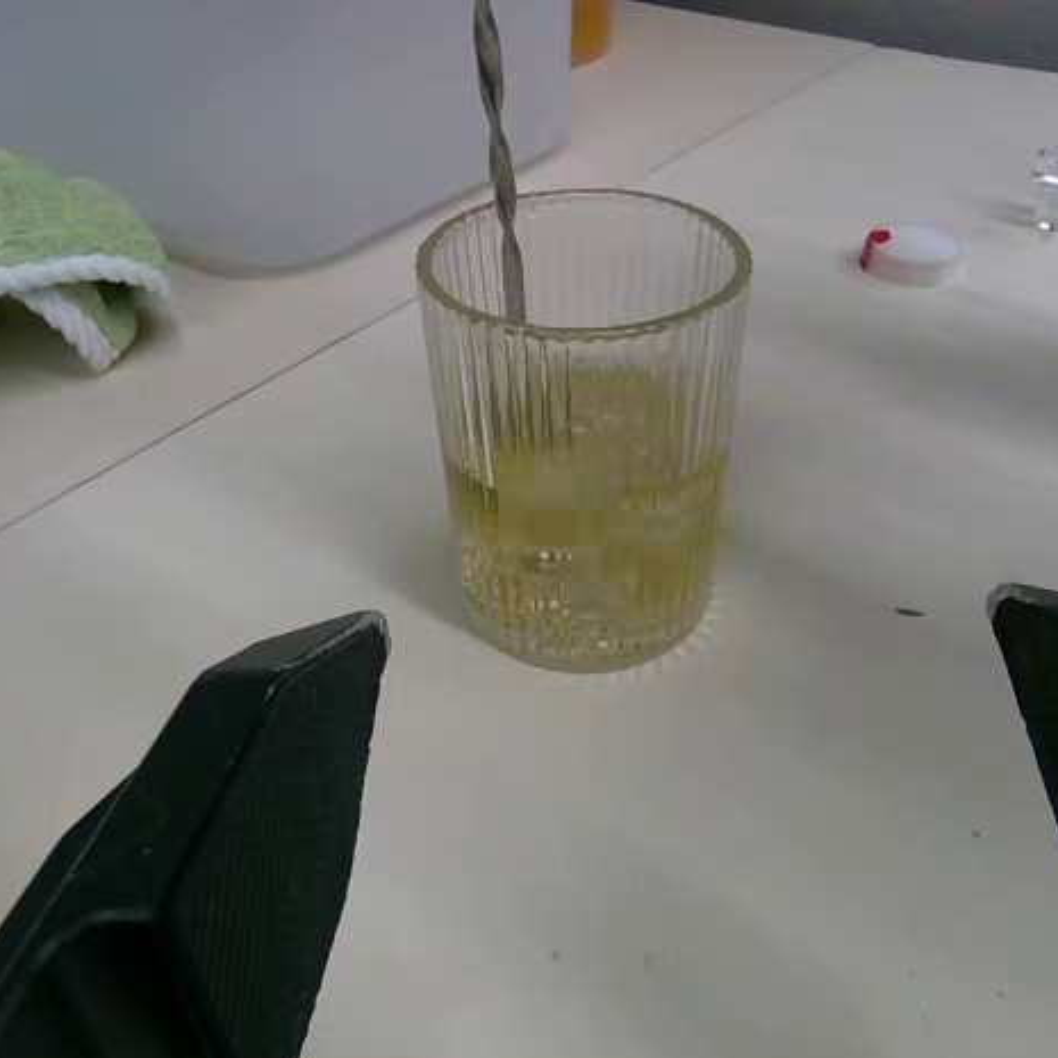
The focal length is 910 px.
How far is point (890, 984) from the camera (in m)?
0.162
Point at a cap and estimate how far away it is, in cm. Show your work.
Pixel: (913, 253)
Endpoints: (862, 243), (955, 266)
Size in the image = √((955 − 862)² + (266 − 243)²) = 96 px
True size ≈ 3.9 cm
Depth = focal length × true size ÷ size in the image = 910 × 3.9 ÷ 96 = 37.0 cm
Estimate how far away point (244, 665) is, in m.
0.077
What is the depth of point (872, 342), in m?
0.339
